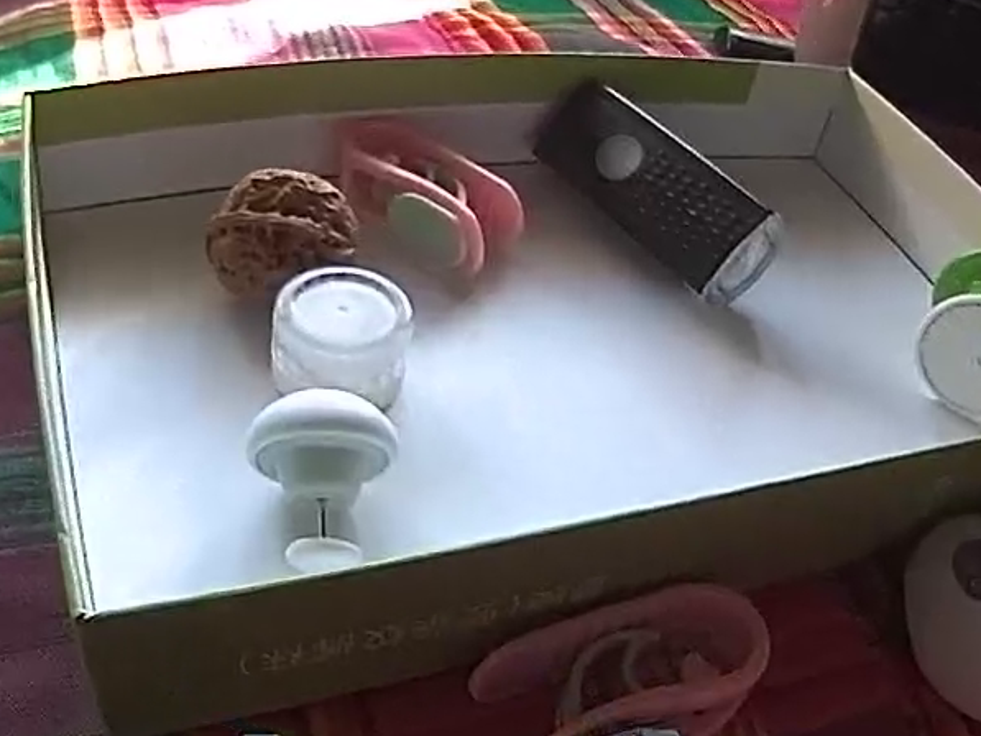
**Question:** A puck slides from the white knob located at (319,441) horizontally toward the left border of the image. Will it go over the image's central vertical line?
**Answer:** no

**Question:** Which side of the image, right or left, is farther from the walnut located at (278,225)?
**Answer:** right

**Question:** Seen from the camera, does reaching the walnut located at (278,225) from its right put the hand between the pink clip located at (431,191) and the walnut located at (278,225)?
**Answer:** yes

